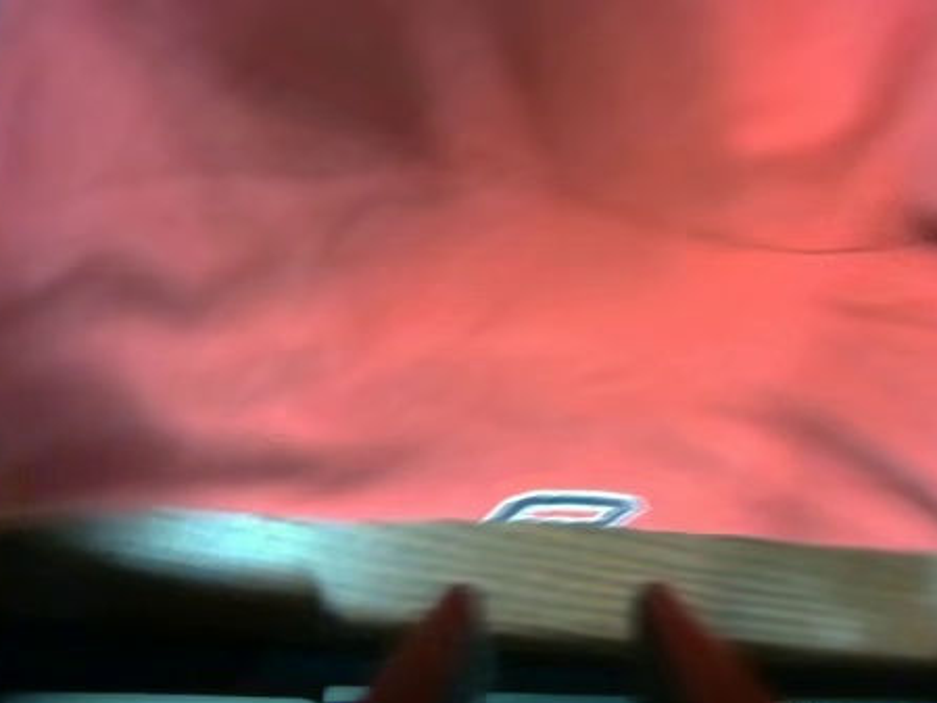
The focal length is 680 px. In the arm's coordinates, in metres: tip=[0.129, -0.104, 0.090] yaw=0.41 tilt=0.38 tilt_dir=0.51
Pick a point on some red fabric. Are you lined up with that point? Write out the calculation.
Red fabric: pixel (393, 259)
Where the gripper would land: (417, 364)
Offset right in the image ≈ -0.004 m
Offset up in the image ≈ 0.028 m
Image right, in the arm's axes = (cos(yaw), sin(yaw)) = (cos(0.41), sin(0.41)) = (0.917, 0.399)
Image up, in the arm's axes = (-sin(yaw), cos(yaw)) = (-0.399, 0.917)
Move = offset right × image right + offset up × image up = -0.004 × (0.917, 0.399) + 0.028 × (-0.399, 0.917) = (-0.015, 0.024) m
New position = tip + move = (0.129, -0.104) + (-0.015, 0.024) = (0.114, -0.080) m
Distance to move = √((-0.015)² + 0.024²) = 0.028 m
Lined up (within 0.02 m)? 0.028 ≥ 0.02, so no
